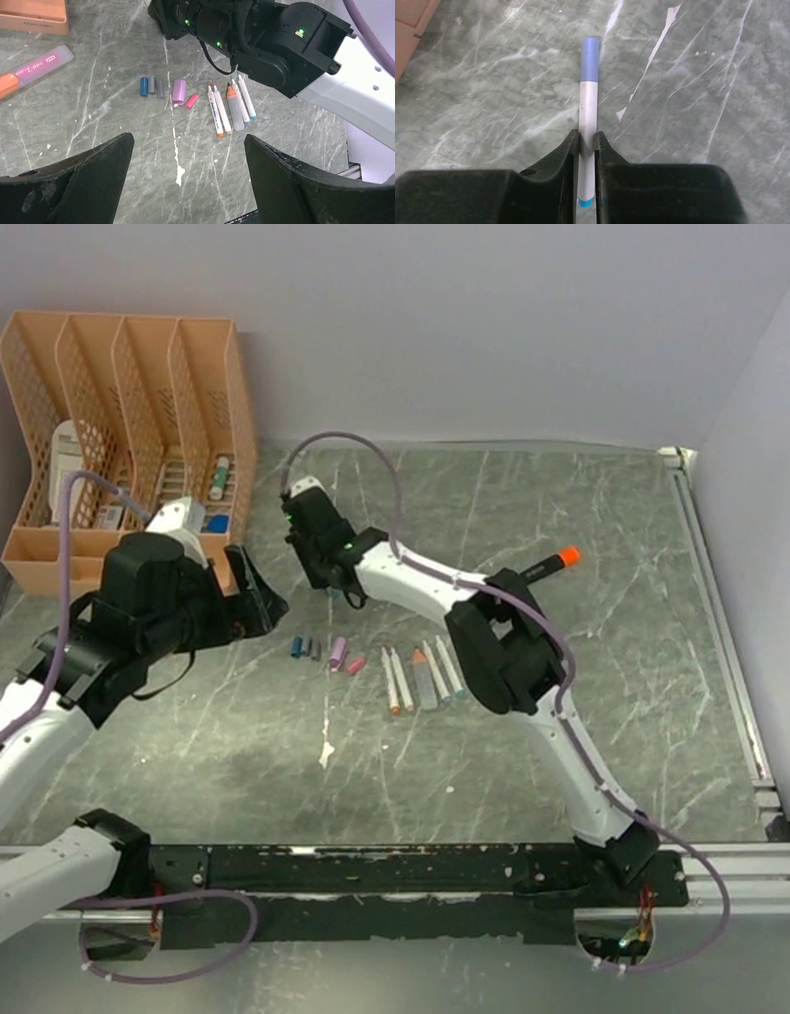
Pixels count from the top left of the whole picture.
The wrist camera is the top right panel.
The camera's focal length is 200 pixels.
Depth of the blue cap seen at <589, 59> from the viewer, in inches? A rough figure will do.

6 in.

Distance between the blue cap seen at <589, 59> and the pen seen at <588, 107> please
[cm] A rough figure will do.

3 cm.

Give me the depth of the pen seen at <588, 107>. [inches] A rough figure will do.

6 in.

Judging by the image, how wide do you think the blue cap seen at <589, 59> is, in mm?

12 mm.

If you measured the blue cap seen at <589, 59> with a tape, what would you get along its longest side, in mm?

31 mm.

